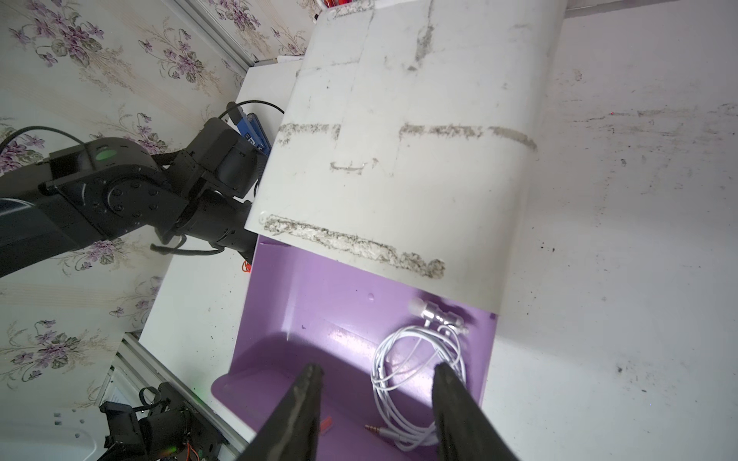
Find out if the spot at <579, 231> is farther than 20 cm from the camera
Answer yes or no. Yes.
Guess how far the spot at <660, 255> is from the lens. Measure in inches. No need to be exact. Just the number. 10
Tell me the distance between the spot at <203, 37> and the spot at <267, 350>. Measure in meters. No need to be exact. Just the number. 0.77
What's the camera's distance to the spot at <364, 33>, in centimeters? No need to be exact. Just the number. 20
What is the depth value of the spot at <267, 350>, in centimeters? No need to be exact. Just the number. 25
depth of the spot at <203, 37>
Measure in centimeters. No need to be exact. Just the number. 66
